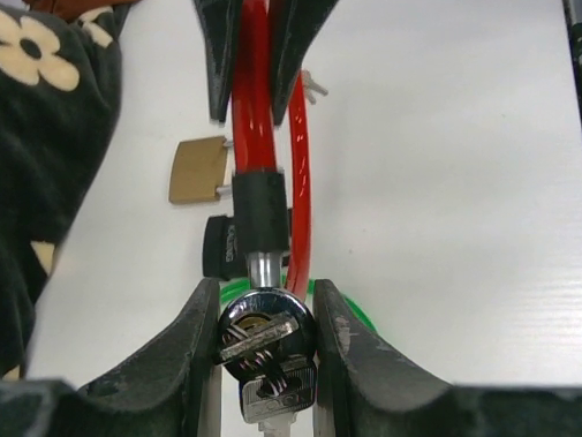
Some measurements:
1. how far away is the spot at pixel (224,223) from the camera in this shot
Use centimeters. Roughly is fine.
42
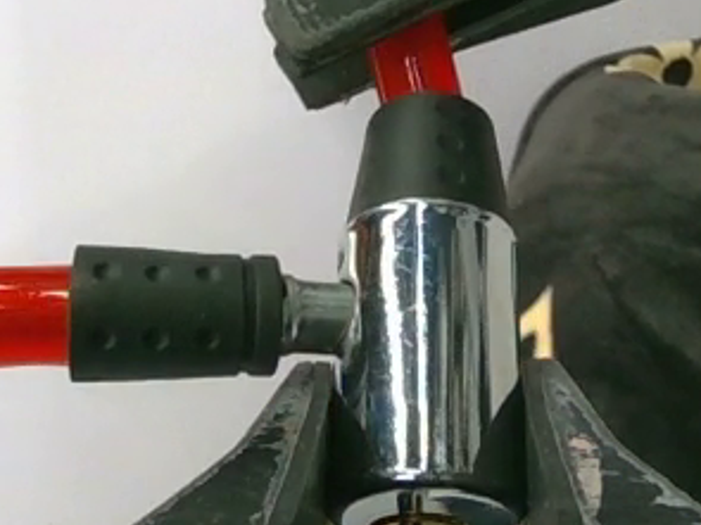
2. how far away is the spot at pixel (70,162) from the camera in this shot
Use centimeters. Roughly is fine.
72
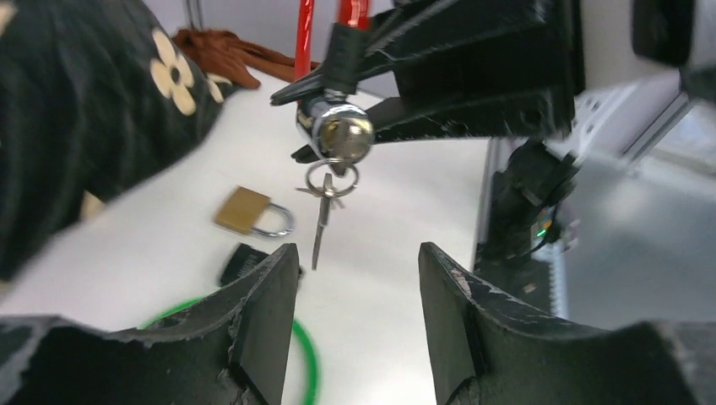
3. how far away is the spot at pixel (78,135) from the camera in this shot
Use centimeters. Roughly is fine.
40
